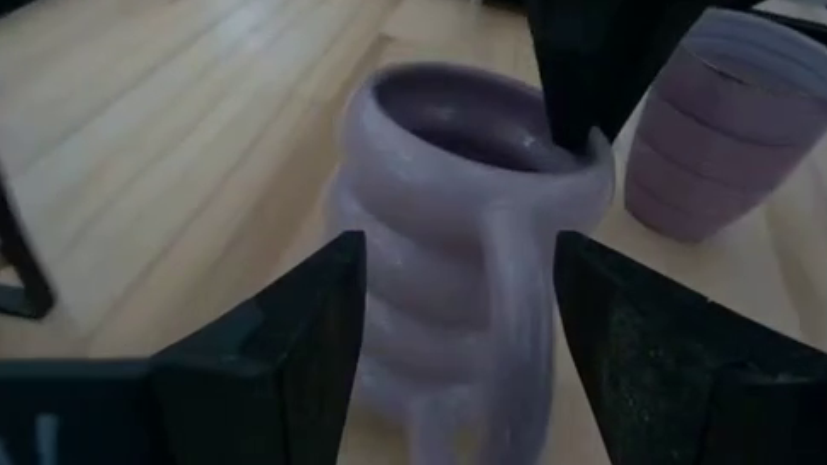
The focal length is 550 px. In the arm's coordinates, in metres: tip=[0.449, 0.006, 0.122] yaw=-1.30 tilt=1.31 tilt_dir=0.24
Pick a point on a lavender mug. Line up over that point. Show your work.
Lavender mug: pixel (740, 120)
Going straight down, the gripper lands: below the picture
Offset right in the picture ~ 0.134 m
Offset up in the picture ~ 0.130 m
Picture right, in the arm's axes = (cos(yaw), sin(yaw)) = (cos(-1.30), sin(-1.30)) = (0.267, -0.964)
Picture up, in the arm's axes = (-sin(yaw), cos(yaw)) = (0.964, 0.267)
Move = offset right * picture right + offset up * picture up = 0.134 * (0.267, -0.964) + 0.130 * (0.964, 0.267) = (0.161, -0.094) m
Goal = tip + move = (0.449, 0.006) + (0.161, -0.094) = (0.610, -0.088) m
Length of the move = sqrt(0.161**2 + (-0.094)**2) = 0.186 m
Lined up already (within 0.02 m)? 0.186 >= 0.02, so no
